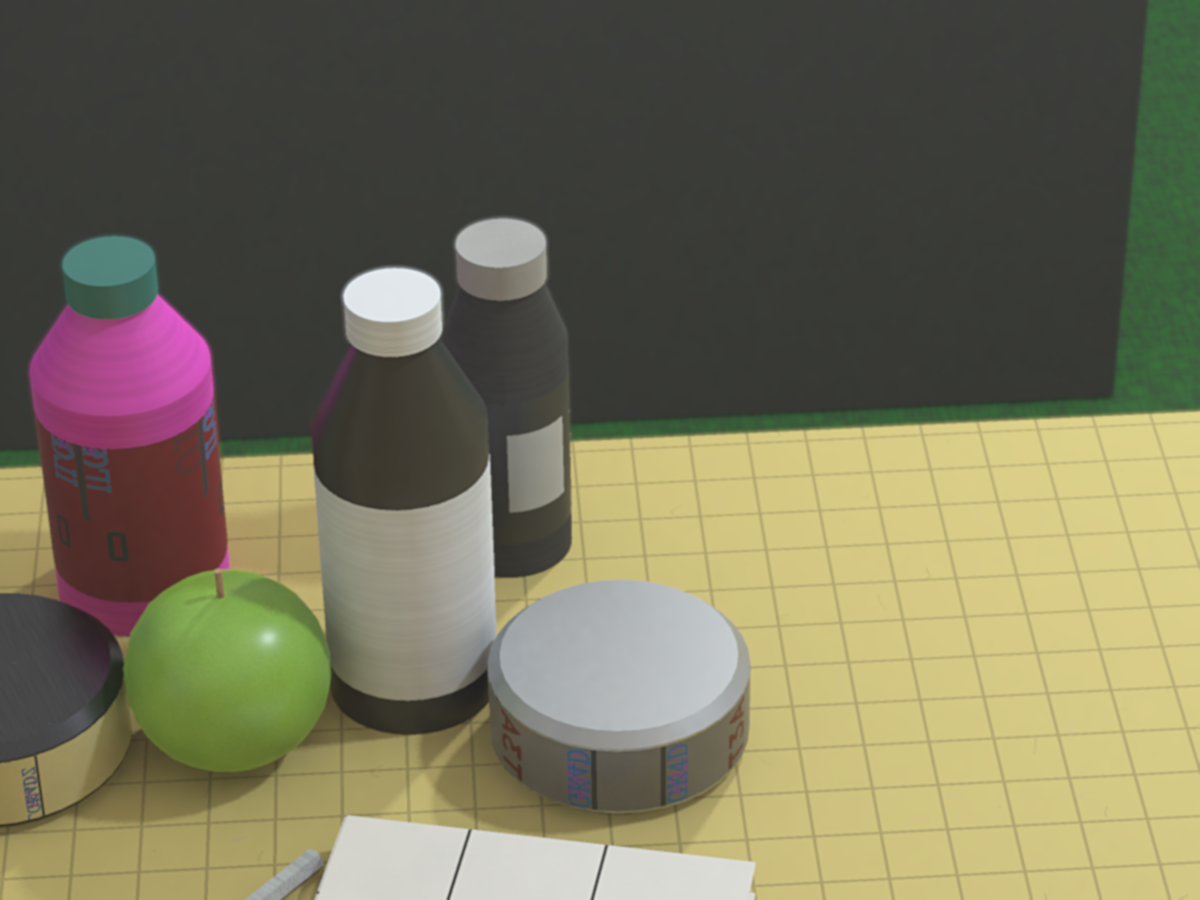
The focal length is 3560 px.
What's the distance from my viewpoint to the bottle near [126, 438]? Around 45.9 inches.
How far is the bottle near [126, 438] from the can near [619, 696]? They're about 7.3 inches apart.
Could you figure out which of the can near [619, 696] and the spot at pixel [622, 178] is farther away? Farther: the spot at pixel [622, 178]
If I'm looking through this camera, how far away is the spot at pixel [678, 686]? I'd say 44.7 inches.
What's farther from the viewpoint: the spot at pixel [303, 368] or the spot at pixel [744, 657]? The spot at pixel [303, 368] is deeper.
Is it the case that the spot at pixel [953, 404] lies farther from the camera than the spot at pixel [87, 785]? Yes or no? yes
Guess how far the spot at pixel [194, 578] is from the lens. Its depth is about 45.1 inches.
